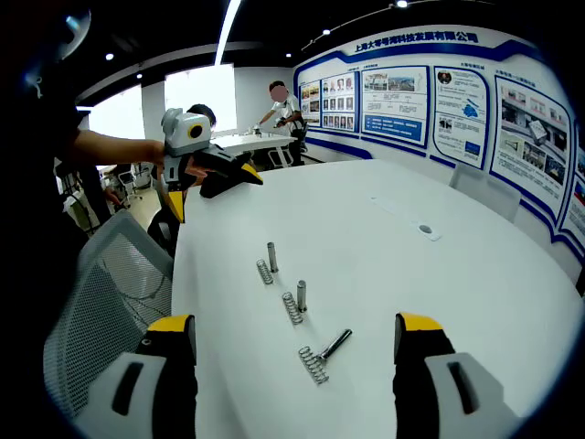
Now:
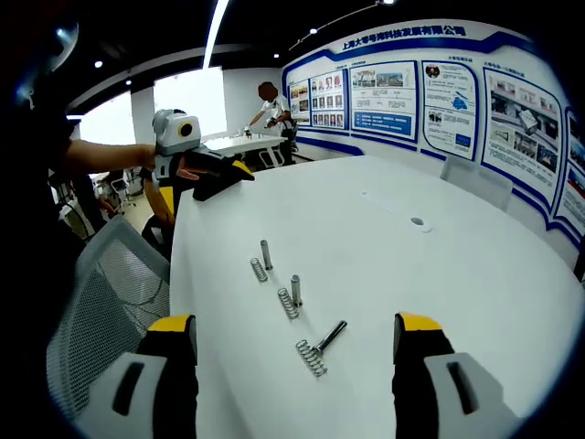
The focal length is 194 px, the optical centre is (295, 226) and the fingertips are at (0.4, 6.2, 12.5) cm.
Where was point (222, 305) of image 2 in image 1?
[225, 305]
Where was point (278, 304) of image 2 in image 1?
[282, 307]
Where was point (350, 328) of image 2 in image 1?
[354, 335]
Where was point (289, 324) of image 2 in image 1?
[292, 329]
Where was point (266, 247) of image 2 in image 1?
[273, 249]
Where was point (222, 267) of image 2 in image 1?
[227, 267]
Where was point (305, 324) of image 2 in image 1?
[309, 330]
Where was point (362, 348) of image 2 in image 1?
[365, 356]
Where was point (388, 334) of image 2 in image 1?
[389, 336]
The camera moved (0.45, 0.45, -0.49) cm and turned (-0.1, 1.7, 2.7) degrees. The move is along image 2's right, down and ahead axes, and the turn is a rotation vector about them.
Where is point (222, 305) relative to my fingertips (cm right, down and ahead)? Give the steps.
Same point in image 1: (225, 305)
Lens distortion: too large to triangulate
Estimated depth: about 27.2 cm
Right of the camera: about -11.6 cm
Down from the camera: about 12.4 cm
Offset = (right, down, depth) - fingertips = (-11.6, 12.4, 27.2) - (0.4, 6.2, 12.5) = (-12.0, 6.2, 14.7) cm
Between the fingers? no
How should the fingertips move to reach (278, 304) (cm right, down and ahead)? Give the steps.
Same point in image 1: (282, 307)
Lens distortion: small
With the camera's turn undone = (282, 307) rotated by (0.1, -1.7, -2.7) degrees = (280, 307)
Parallax in y = 307 - 304 = 3 px, too small to triangulate
Estimated depth: about 27.4 cm
Right of the camera: about -2.6 cm
Down from the camera: about 11.7 cm
Offset = (right, down, depth) - fingertips = (-2.6, 11.7, 27.4) - (0.4, 6.2, 12.5) = (-3.0, 5.5, 14.9) cm
Between the fingers? no
